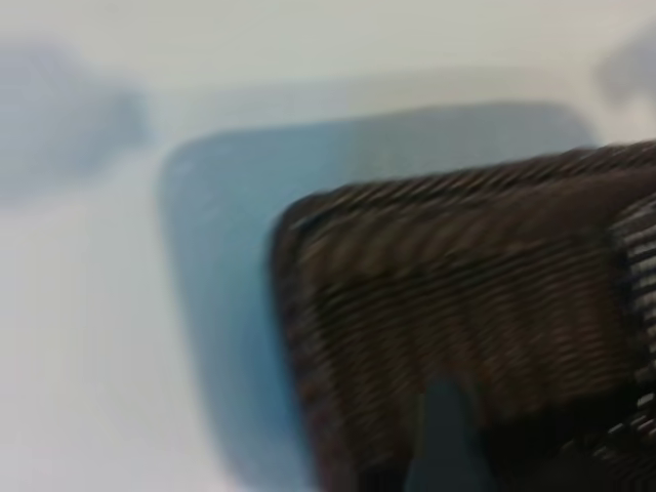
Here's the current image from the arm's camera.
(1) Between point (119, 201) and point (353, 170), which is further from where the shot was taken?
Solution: Point (353, 170).
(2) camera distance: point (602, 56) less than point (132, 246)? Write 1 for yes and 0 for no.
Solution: 0
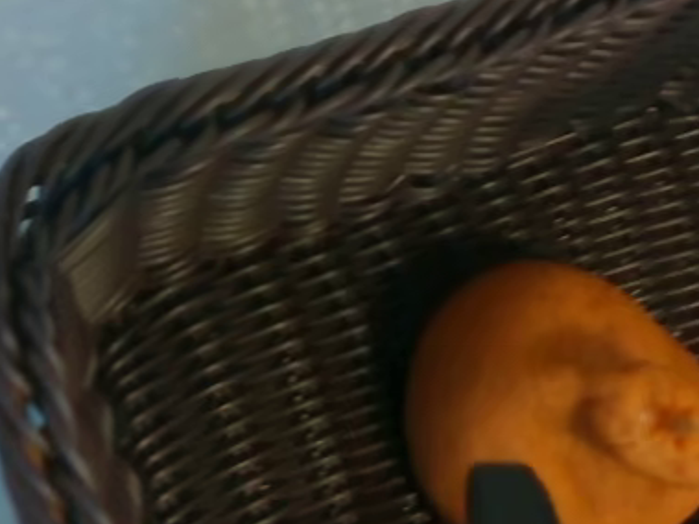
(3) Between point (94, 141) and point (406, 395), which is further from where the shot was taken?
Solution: Point (406, 395).
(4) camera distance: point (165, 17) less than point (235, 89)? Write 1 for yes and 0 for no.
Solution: 0
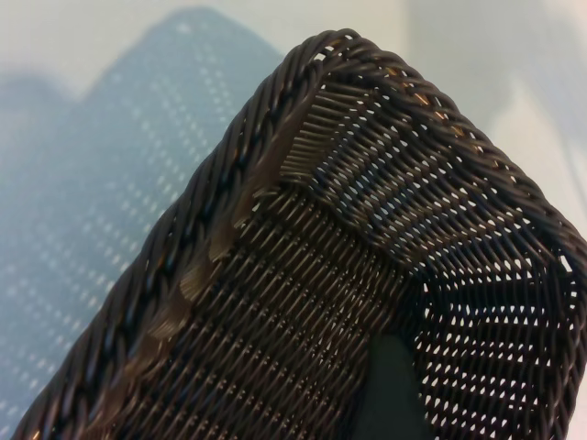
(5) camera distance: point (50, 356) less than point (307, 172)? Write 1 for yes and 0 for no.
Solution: 1
